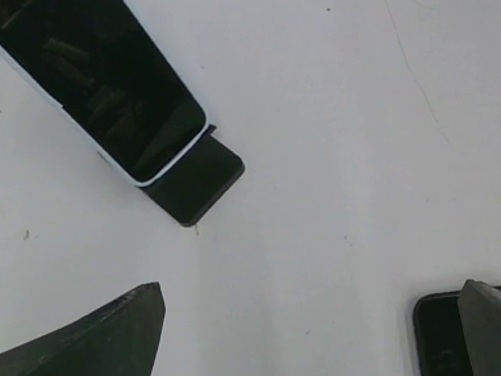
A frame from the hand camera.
is the low black stand at pixel <197, 182> on the left or right of the robot's hand in this shot?
Left.
Assuming the camera doesn't move, which way should the phone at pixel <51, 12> be pushed sideways so it sits in the horizontal centre of the image?
Right.
Would the gripper fingertips undershoot the phone given a forward move of 8 centimetres?
Yes.
Does a 9 centimetres forward stroke of the gripper carry the fingertips past the low black stand at pixel <197, 182>?
No.
